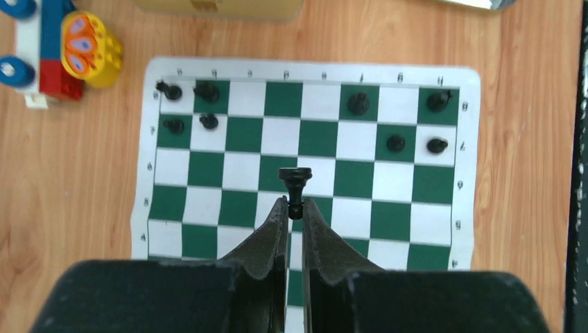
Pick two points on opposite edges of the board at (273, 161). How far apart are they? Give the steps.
Actual size ≈ 33.5 cm
Endpoints: (138, 156), (476, 170)
Size in pixels = √((476 − 138)² + (170 − 156)²) = 338 px
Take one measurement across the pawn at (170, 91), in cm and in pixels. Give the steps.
Actual size ≈ 2.7 cm
Endpoints: (156, 84), (181, 96)
Size in pixels = √((181 − 156)² + (96 − 84)²) = 28 px
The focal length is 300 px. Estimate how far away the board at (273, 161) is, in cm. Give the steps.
Depth = focal length × actual size / size in pixels = 300 × 33.5 / 338 = 29.7 cm
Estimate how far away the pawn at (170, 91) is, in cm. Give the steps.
Depth = focal length × actual size / size in pixels = 300 × 2.7 / 28 = 28.9 cm
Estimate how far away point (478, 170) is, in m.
0.279
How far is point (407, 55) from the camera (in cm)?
28.9
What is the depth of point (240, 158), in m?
0.301
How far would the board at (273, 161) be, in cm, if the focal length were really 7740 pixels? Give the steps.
Depth = focal length × actual size / size in pixels = 7740 × 33.5 / 338 = 767.1 cm
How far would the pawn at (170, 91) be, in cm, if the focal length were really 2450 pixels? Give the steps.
Depth = focal length × actual size / size in pixels = 2450 × 2.7 / 28 = 236.2 cm
